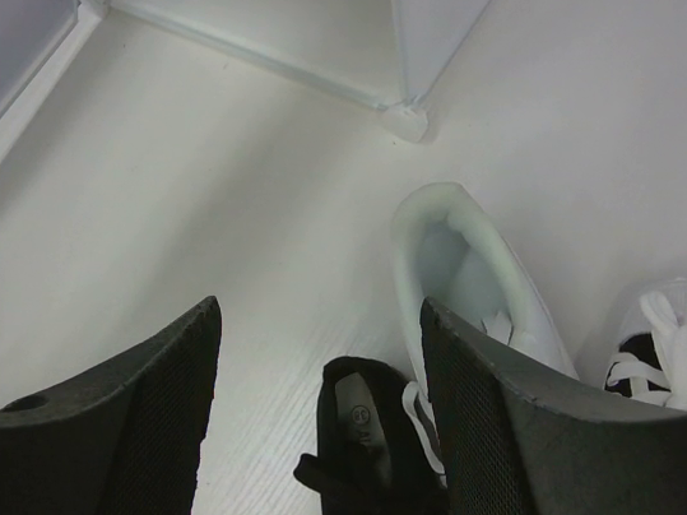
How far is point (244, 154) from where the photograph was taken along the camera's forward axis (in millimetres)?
438

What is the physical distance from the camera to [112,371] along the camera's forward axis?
9.1 centimetres

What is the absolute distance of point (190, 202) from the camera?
43.5cm

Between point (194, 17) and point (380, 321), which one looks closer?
point (380, 321)

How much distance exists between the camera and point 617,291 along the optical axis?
1.091 ft

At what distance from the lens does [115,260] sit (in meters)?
0.434

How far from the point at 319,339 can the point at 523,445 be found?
0.300m

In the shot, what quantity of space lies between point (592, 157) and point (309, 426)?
0.280 metres

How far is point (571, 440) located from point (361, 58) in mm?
418

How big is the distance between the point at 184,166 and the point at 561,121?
0.321m

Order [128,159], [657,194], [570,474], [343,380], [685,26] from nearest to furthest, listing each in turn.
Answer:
[570,474] < [343,380] < [657,194] < [685,26] < [128,159]

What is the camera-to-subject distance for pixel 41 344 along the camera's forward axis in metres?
0.423

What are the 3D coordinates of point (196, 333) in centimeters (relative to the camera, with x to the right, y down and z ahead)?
(-3.5, 1.8, 11.9)

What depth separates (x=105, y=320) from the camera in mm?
417

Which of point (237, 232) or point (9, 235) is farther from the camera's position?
point (9, 235)

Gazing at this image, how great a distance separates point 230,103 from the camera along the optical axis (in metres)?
0.460

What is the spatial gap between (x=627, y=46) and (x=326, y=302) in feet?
1.005

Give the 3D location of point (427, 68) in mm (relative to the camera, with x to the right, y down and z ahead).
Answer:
(64, -145, 378)

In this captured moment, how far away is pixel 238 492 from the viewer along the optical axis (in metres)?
0.347

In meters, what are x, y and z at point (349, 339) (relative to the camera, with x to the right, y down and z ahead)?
(0.004, 0.059, 0.363)

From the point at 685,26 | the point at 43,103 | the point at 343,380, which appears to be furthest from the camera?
the point at 43,103

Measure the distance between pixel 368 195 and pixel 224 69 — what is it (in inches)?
8.13
